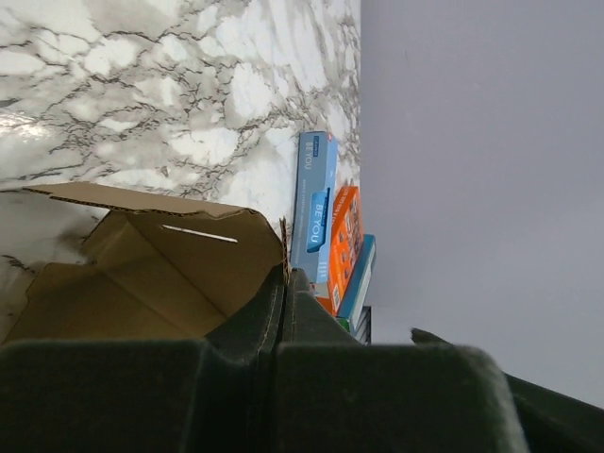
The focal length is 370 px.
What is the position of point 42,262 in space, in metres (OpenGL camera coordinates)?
(-0.108, -0.013, -0.151)

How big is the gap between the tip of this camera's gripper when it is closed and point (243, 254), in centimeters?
2.5

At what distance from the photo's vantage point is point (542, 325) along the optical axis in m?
0.644

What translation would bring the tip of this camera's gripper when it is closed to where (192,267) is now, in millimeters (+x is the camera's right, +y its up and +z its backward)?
(-52, 0, -45)

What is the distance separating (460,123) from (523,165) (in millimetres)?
124

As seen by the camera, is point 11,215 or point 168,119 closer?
point 11,215

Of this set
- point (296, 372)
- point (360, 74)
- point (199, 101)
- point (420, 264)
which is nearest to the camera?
point (296, 372)

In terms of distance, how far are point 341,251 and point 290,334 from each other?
15.95 inches

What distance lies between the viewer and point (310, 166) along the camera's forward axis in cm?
38.9

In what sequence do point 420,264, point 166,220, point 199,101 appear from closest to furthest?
point 166,220 < point 199,101 < point 420,264

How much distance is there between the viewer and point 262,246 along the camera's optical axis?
148 mm

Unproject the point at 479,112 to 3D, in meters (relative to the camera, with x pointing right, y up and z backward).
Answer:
(0.293, 0.197, -0.612)

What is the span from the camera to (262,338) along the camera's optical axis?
7.9cm

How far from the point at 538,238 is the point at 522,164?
128 millimetres

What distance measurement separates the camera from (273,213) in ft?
1.142

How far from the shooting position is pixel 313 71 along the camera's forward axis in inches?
16.84

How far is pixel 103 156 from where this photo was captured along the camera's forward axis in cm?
17.5

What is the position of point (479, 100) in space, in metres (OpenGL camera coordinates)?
(0.291, 0.217, -0.609)

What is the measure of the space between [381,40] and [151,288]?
24.37 inches

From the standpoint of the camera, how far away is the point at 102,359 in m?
0.033

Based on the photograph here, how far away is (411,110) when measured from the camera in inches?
25.62

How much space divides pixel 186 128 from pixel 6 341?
0.144 meters

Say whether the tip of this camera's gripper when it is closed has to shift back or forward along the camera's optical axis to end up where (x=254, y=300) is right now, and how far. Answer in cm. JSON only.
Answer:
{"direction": "back", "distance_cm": 4.3}

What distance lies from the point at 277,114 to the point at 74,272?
23.6cm

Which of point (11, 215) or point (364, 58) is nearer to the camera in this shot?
point (11, 215)

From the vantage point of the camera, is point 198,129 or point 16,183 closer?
point 16,183

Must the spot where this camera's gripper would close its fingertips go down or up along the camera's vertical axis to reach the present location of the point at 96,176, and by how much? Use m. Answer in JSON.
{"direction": "up", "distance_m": 0.044}
